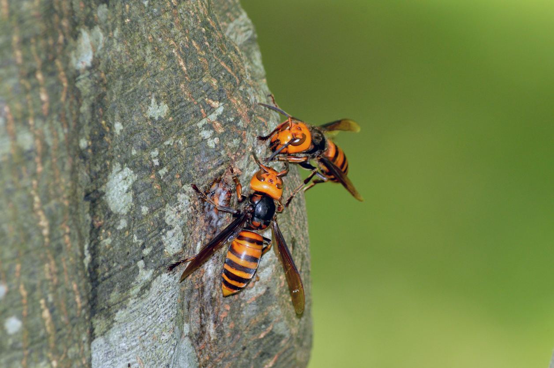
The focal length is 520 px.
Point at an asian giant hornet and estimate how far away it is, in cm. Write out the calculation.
Position in the image: (250, 239)
Endpoints: (240, 290), (255, 156)
Span in pixels = √((255 − 240)² + (290 − 156)²) = 135 px
Real span ≈ 3.7 cm
Depth = focal length × real span ÷ span in pixels = 520 × 3.7 ÷ 135 = 14.3 cm
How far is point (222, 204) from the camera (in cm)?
13.8
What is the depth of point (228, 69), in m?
0.13
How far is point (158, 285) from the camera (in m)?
0.13
